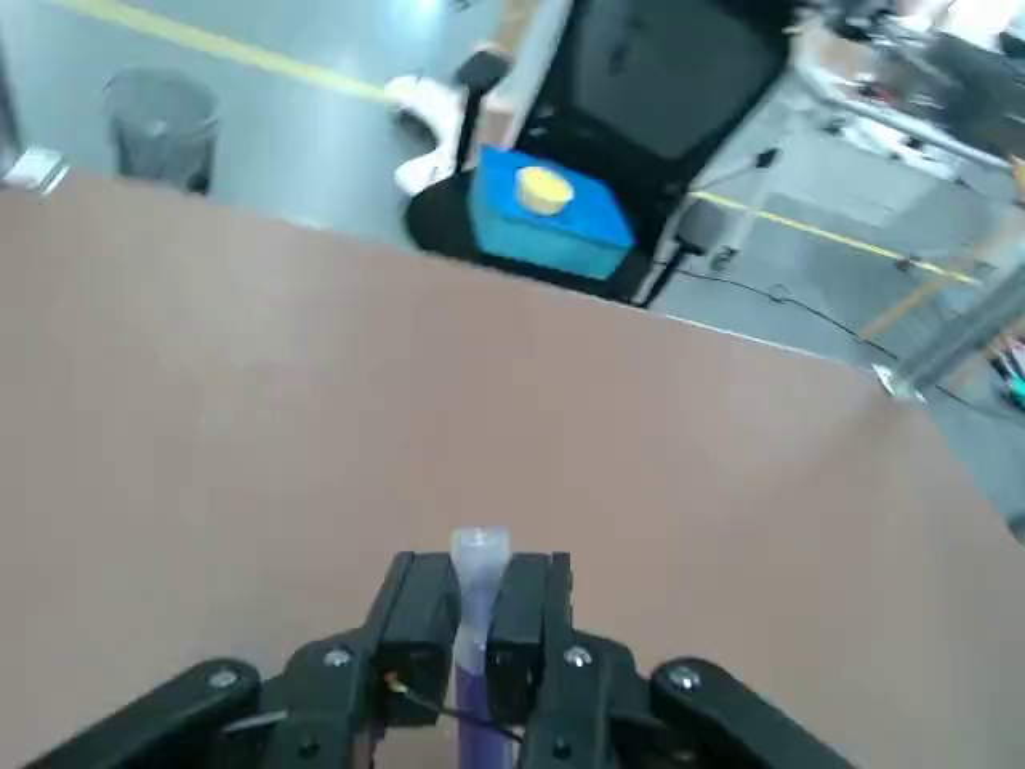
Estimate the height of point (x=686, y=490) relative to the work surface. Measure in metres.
0.000
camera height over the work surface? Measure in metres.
0.453
